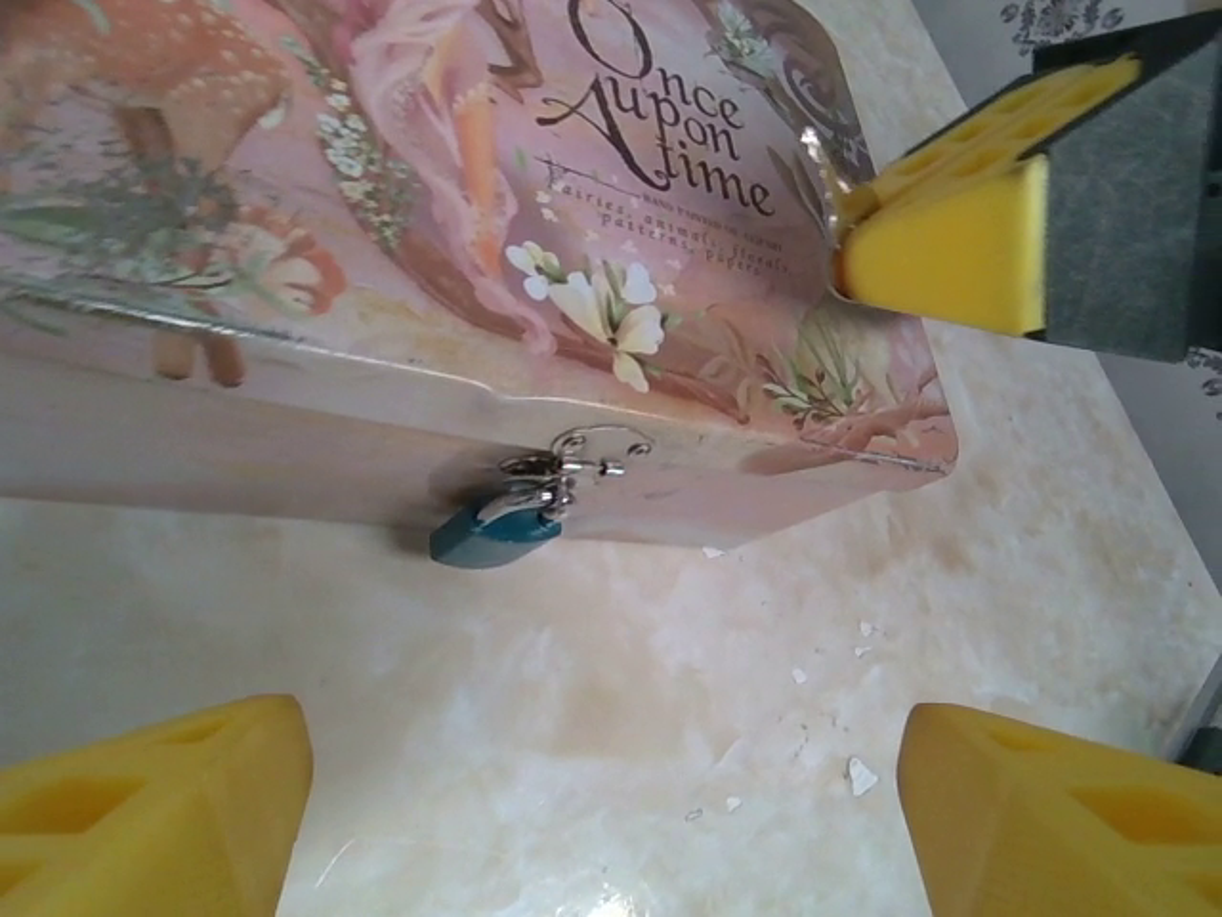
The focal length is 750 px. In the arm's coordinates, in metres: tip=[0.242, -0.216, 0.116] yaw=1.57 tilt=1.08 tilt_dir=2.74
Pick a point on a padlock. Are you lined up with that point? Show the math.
Padlock: pixel (493, 530)
Spot straight below the gripper: (332, 790)
Error right in the picture ~ 0.014 m
Error up in the picture ~ 0.053 m
Picture right, in the arm's axes = (cos(yaw), sin(yaw)) = (cos(1.57), sin(1.57)) = (0.001, 1.000)
Picture up, in the arm's axes = (-sin(yaw), cos(yaw)) = (-1.000, 0.001)
Move = error right * picture right + error up * picture up = 0.014 * (0.001, 1.000) + 0.053 * (-1.000, 0.001) = (-0.053, 0.014) m
New position = tip + move = (0.242, -0.216) + (-0.053, 0.014) = (0.189, -0.202) m
Distance to move = sqrt((-0.053)**2 + 0.014**2) = 0.055 m
Lined up (within 0.02 m)? 0.055 >= 0.02, so no
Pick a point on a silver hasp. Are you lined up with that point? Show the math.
Silver hasp: pixel (575, 461)
Spot straight below the gripper: (332, 790)
Error right in the picture ~ 0.016 m
Error up in the picture ~ 0.059 m
Picture right, in the arm's axes = (cos(yaw), sin(yaw)) = (cos(1.57), sin(1.57)) = (0.001, 1.000)
Picture up, in the arm's axes = (-sin(yaw), cos(yaw)) = (-1.000, 0.001)
Move = error right * picture right + error up * picture up = 0.016 * (0.001, 1.000) + 0.059 * (-1.000, 0.001) = (-0.059, 0.016) m
New position = tip + move = (0.242, -0.216) + (-0.059, 0.016) = (0.183, -0.200) m
Distance to move = sqrt((-0.059)**2 + 0.016**2) = 0.061 m
Lined up (within 0.02 m)? 0.061 >= 0.02, so no
